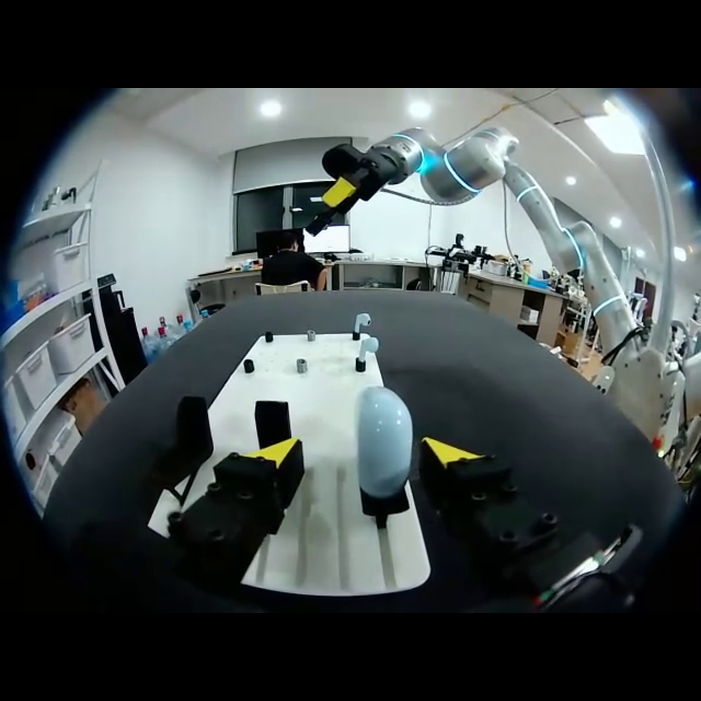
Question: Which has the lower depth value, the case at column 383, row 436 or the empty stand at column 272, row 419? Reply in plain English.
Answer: In the depth comparison of the case at column 383, row 436 and the empty stand at column 272, row 419, the closer one is the case.

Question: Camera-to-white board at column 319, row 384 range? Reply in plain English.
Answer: The estimated depth of the white board at column 319, row 384 from the camera is 213 mm.

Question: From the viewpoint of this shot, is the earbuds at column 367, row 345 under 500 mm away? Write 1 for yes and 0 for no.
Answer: 1

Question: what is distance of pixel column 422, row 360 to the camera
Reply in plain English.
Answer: The camera is separated from pixel column 422, row 360 by 276 mm.

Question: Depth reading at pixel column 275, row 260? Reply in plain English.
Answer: Looking through the camera, pixel column 275, row 260 is about 1405 mm away.

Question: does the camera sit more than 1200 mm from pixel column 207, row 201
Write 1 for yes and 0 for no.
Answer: 1

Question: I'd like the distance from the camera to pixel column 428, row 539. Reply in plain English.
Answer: From the look of it, pixel column 428, row 539 is 90 mm from the camera.

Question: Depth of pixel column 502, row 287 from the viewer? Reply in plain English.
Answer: The picture puts pixel column 502, row 287 at a depth of 1490 mm.

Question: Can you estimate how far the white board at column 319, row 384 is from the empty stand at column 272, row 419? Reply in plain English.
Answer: Measured point to point, the empty stand at column 272, row 419 and the white board at column 319, row 384 are 91 mm apart.

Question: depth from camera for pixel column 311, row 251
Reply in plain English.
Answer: The camera is separated from pixel column 311, row 251 by 2428 mm.

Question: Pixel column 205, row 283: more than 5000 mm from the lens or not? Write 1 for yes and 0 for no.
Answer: 0

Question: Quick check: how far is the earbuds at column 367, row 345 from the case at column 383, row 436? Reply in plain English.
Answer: The case at column 383, row 436 lies at a distance from the earbuds at column 367, row 345 of about 143 mm.

